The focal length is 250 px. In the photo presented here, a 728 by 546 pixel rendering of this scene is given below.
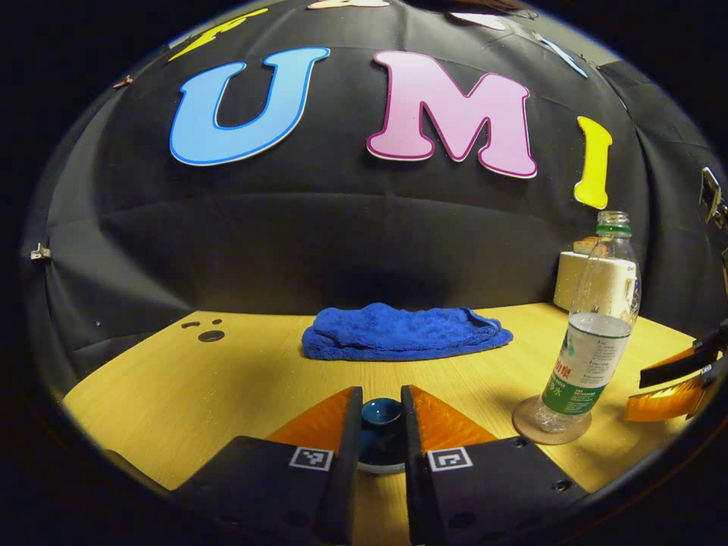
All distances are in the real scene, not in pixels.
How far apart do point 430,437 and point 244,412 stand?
0.725 feet

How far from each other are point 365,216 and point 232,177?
9.97 inches

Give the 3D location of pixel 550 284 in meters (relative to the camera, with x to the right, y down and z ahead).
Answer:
(0.465, 0.032, 0.467)

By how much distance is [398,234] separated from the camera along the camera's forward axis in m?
0.41

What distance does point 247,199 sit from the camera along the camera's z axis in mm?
368

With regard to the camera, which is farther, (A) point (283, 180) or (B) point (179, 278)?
(B) point (179, 278)

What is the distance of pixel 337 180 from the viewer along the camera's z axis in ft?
1.21

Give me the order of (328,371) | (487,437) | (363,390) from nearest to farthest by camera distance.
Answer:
1. (487,437)
2. (363,390)
3. (328,371)

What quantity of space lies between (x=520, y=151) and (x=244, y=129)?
1.682ft

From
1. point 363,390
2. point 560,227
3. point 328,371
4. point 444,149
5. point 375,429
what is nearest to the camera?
point 375,429

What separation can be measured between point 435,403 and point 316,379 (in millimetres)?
211

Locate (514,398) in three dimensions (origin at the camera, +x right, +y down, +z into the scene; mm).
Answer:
(169, 163, 198)

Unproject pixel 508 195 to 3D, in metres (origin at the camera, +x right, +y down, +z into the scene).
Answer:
(0.277, -0.173, 0.382)

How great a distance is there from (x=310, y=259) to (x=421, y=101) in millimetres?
390

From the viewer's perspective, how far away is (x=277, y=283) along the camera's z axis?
1.504 ft

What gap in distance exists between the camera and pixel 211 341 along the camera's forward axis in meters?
0.36

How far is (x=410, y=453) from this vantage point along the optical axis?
2.62 inches

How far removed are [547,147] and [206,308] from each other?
35.14 inches

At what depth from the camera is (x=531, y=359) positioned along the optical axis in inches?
10.75

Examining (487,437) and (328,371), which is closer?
(487,437)

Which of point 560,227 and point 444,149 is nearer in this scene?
point 444,149

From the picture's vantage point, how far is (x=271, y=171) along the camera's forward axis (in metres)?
0.35

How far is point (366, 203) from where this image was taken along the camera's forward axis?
15.33 inches
